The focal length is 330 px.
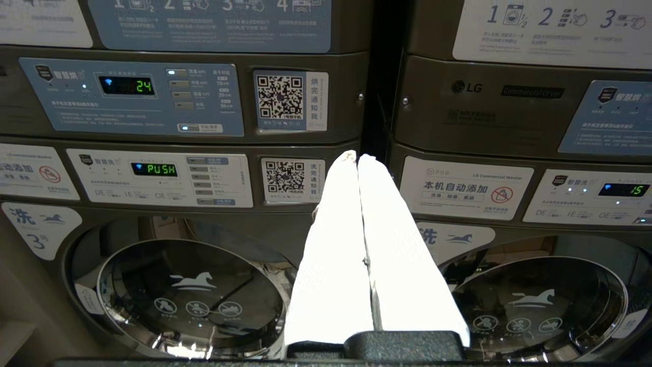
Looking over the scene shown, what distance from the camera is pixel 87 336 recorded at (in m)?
0.886

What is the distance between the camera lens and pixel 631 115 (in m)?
0.437

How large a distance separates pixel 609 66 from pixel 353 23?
0.315 metres

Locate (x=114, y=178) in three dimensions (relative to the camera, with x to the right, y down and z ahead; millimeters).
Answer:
(-340, -12, 535)

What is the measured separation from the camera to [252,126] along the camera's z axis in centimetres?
47.9

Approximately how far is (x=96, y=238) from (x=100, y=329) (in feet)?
1.129

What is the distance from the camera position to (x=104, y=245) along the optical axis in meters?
0.657

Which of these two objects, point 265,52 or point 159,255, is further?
point 159,255

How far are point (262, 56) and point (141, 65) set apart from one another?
0.157 m

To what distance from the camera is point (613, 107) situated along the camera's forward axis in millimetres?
431

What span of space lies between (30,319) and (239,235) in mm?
661

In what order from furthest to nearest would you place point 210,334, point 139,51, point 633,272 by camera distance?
point 210,334 > point 633,272 > point 139,51

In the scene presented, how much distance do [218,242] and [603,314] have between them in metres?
0.835

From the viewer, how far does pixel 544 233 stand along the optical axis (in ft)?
1.863

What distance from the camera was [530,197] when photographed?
525 mm

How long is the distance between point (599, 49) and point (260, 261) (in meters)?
0.610

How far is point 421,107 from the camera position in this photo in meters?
0.460

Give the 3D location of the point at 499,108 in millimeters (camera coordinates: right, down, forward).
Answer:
(231, -104, 444)

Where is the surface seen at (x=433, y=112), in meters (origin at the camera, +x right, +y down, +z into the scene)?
(0.147, -0.101, 0.457)

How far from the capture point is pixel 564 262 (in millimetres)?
632

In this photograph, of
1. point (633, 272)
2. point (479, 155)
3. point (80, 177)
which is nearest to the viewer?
point (479, 155)

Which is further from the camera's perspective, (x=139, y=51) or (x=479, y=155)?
(x=479, y=155)
